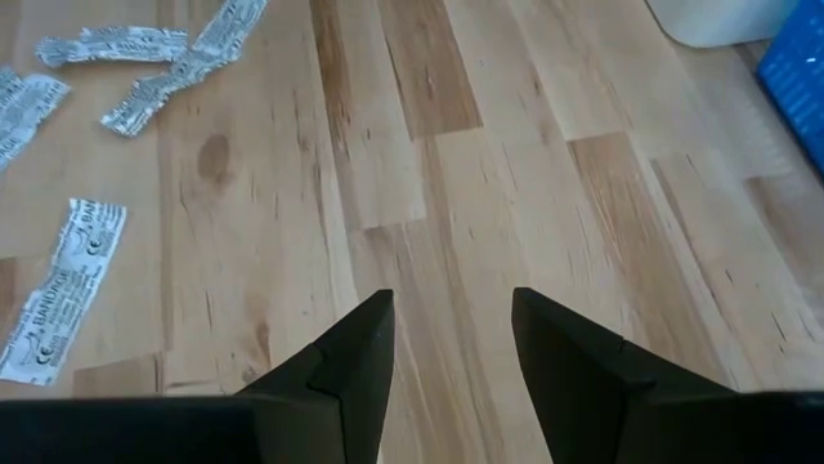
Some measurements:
**Question:** How do I get my jaws over to the plain white solid-walled bin at column 704, row 23? Need all three directions. (in inches)
**Answer:** Head 6.4 inches right, 3.4 inches up and 7.2 inches forward.

**Question:** Is the blue bin at column 791, row 66 on the gripper's right or left side?
**Answer:** Easy: right.

**Question:** Going 20 inches along the direction the fingers point: short of the blue bin at column 791, row 66 still? Reply YES or NO.
**Answer:** NO

